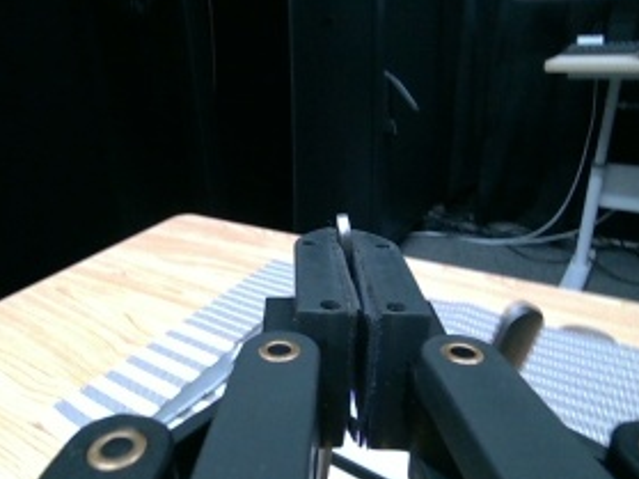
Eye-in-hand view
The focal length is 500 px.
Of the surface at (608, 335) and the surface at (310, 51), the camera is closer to the surface at (608, 335).
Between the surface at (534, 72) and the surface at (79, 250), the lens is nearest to the surface at (79, 250).
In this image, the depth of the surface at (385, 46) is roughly 151 centimeters.
